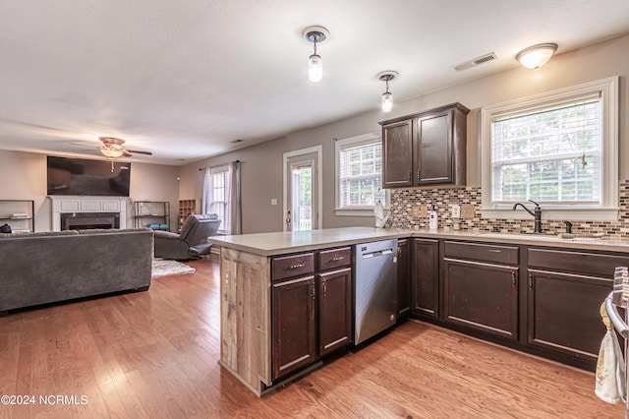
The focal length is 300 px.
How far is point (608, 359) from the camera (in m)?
0.931
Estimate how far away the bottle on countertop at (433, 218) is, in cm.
337.5
